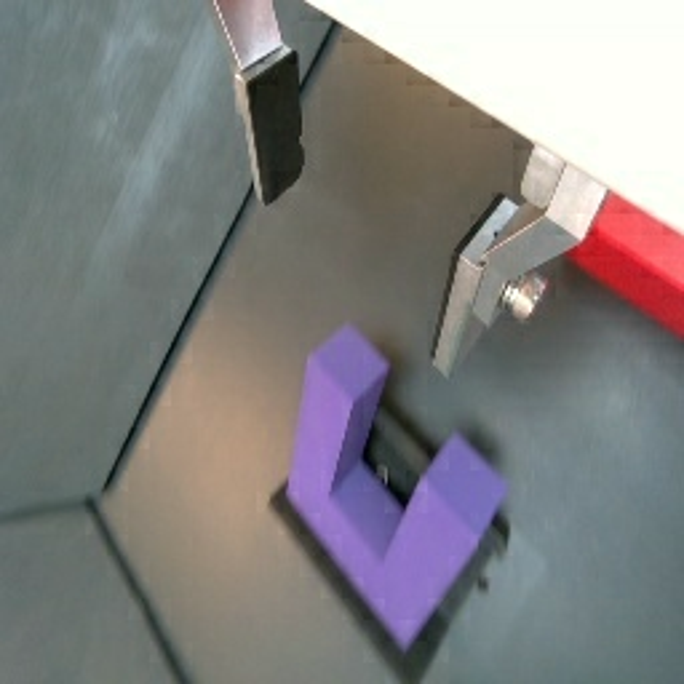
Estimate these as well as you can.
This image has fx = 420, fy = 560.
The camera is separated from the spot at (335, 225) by 31.5 cm.
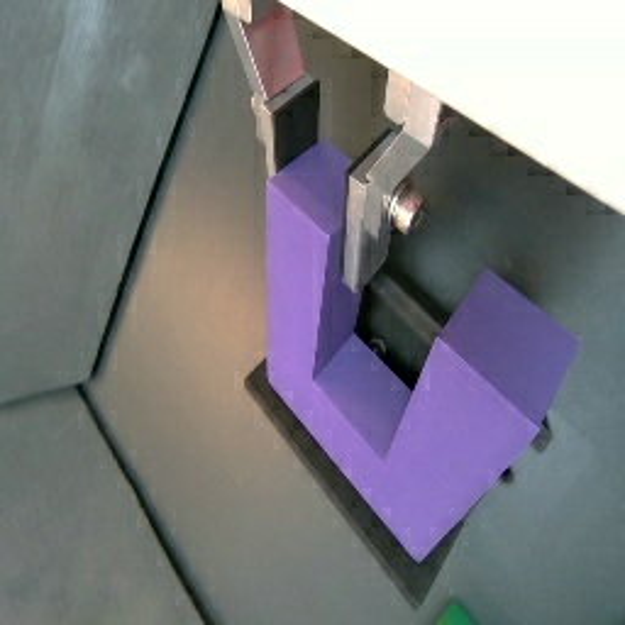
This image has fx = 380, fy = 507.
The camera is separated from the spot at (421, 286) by 20.2 cm.
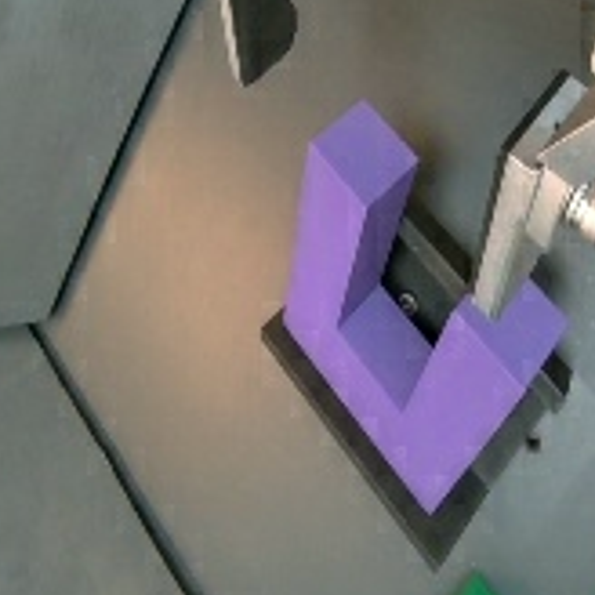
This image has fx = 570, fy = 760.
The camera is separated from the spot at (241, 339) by 33.9 cm.
